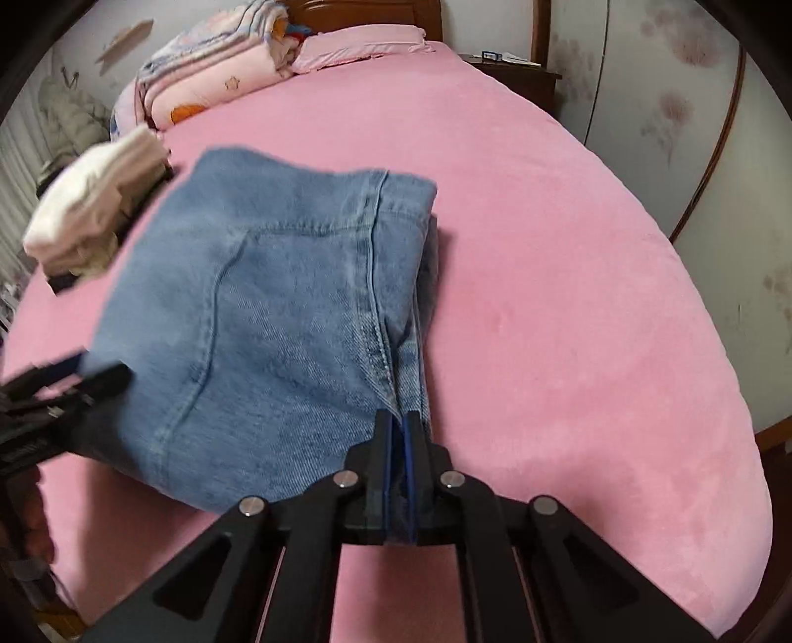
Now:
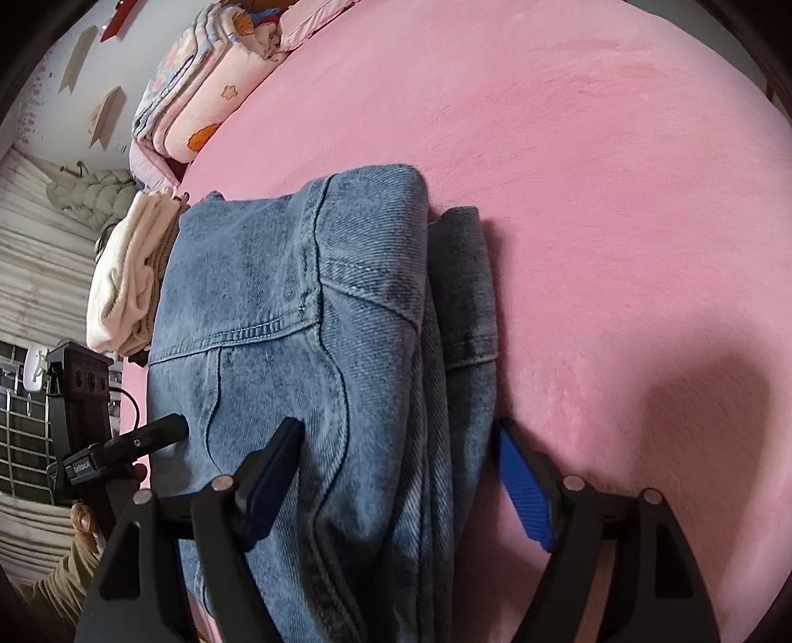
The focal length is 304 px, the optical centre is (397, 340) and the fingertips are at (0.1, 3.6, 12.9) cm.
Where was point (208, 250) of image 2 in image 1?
[252, 174]
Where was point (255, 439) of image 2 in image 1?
[274, 282]
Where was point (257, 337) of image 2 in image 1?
[296, 229]
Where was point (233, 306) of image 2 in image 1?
[271, 211]
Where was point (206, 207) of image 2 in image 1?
[248, 151]
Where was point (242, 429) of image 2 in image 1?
[261, 275]
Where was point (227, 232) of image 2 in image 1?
[273, 171]
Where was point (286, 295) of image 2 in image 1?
[345, 211]
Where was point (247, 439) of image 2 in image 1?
[266, 281]
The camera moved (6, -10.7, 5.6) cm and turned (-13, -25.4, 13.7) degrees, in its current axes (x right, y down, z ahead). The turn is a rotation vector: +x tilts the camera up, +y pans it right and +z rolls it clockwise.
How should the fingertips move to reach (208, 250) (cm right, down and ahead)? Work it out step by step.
Match in image 1: (252, 174)
Lens distortion: noticeable, but triangulation still works here
With the camera's turn undone = (252, 174) rotated by (13, 25.4, -13.7) degrees = (344, 128)
Parallax in x = 344 - 208 = 136 px
Pixels from centre = 344 - 397 = -53 px
Depth = (focal length * move right - pixels from centre * move ahead) / parallax = (304 * 6 - (-53) * 5.6) / 136 = (1824 - (-296.8)) / 136 = 2120.8 / 136 = 15.6 cm
Right of the camera: about -11.8 cm
Down from the camera: about -5.7 cm
Offset = (right, down, depth) - fingertips = (-11.8, -5.7, 15.6) - (0.1, 3.6, 12.9) = (-11.9, -9.3, 2.7) cm
Would closing now pinch that exact spot? no
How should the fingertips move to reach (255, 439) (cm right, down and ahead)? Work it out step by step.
Match in image 1: (274, 282)
Lens distortion: too large to triangulate
Depth: about 11.5 cm
Right of the camera: about -6.1 cm
Down from the camera: about 4.3 cm
Offset = (right, down, depth) - fingertips = (-6.1, 4.3, 11.5) - (0.1, 3.6, 12.9) = (-6.2, 0.7, -1.4) cm
Would closing now pinch that exact spot? no
